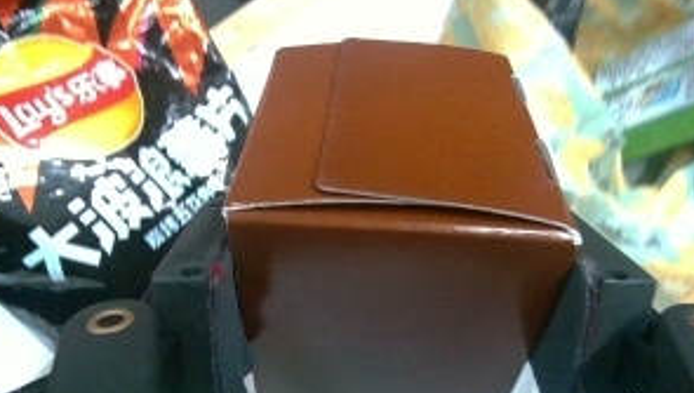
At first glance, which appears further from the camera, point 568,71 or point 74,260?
point 568,71

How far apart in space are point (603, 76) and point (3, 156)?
1.167 ft

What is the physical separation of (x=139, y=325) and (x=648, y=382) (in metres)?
0.072

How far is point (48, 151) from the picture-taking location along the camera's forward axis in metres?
0.175

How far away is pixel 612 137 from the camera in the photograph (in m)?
0.256

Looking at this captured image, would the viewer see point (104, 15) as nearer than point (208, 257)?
No

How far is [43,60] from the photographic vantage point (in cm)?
19.1

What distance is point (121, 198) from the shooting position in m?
0.184

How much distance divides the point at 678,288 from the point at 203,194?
217 mm

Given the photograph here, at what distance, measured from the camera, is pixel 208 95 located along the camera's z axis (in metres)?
0.222

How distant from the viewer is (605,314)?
75 millimetres

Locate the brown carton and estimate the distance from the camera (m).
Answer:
[398, 274], 0.082 m

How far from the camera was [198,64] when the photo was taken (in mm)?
228

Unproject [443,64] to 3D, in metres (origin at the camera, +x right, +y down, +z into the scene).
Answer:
(0.024, -0.033, 0.130)

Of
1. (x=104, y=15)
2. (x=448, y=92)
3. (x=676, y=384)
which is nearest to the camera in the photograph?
(x=676, y=384)

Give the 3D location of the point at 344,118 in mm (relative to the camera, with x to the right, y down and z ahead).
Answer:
(-1, -15, 97)

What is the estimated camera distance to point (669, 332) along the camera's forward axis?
6.9 centimetres

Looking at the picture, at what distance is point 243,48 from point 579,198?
1.192 feet
